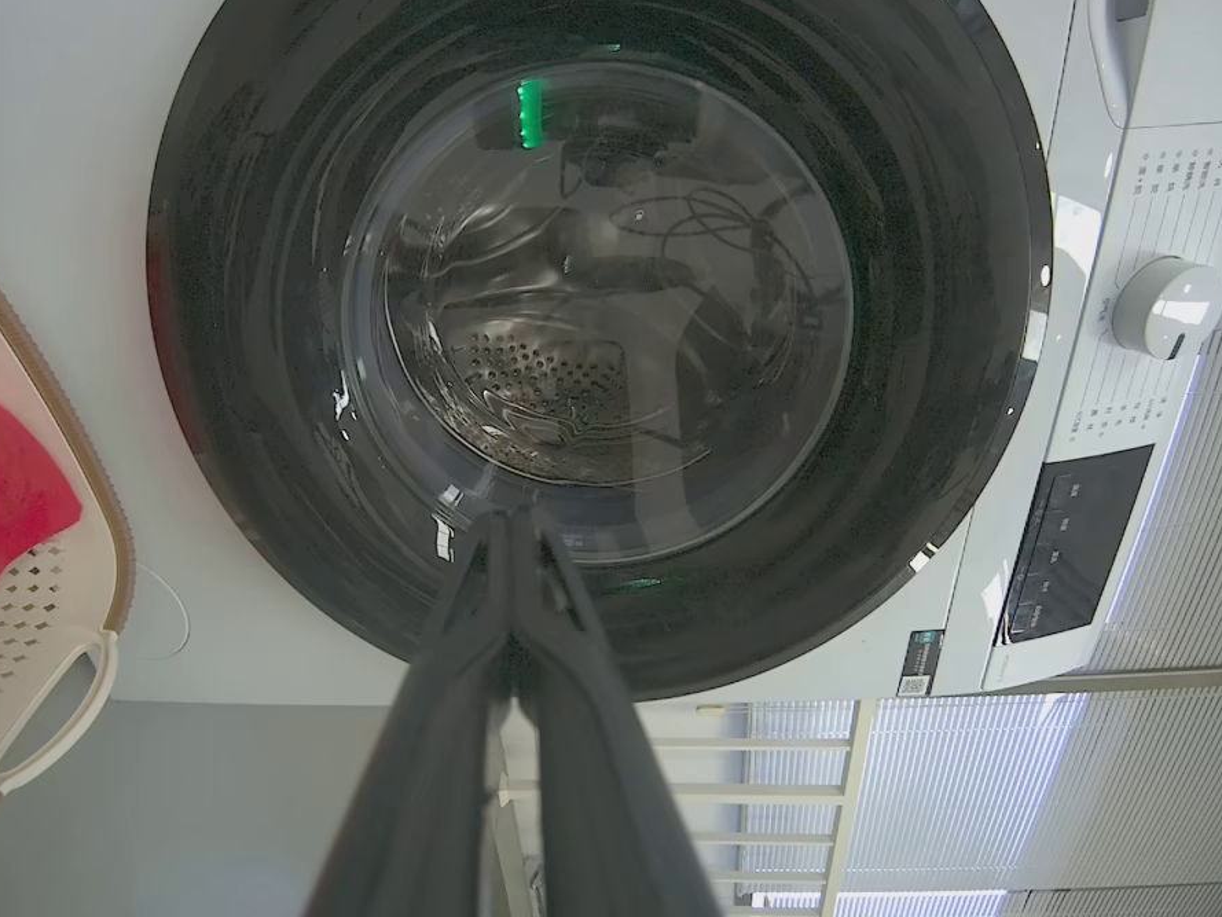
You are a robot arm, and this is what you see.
How wide is the white knob seen at (1170, 300), so I know how far to open the claw? -> 0.047 m
